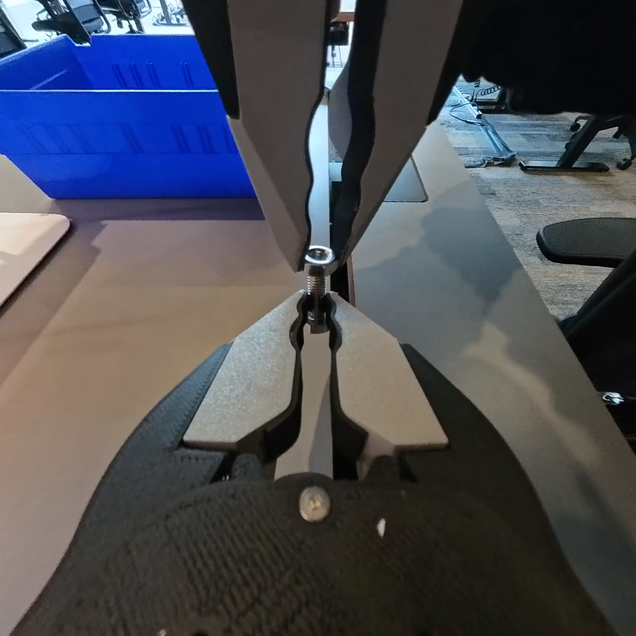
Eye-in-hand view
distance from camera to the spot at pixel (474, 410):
7cm.
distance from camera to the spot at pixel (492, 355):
20cm.
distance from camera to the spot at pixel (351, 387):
8cm.
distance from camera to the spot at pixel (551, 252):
37cm.
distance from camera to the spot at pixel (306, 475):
15cm.
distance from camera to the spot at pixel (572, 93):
21cm.
